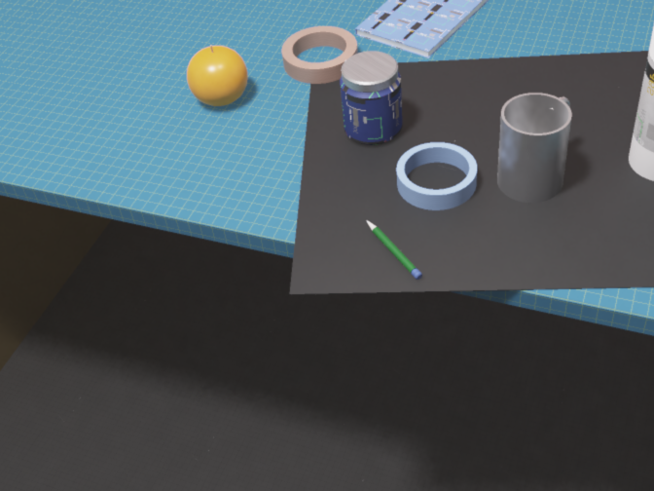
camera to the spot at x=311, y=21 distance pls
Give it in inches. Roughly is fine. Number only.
54

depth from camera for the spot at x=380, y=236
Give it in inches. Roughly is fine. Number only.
41

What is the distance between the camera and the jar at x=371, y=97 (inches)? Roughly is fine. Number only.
43

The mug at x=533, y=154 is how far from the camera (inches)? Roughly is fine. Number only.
40

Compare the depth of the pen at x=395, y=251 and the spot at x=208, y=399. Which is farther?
spot at x=208, y=399

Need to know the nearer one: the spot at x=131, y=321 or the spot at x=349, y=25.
spot at x=349, y=25

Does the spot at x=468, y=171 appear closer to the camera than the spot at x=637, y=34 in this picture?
yes

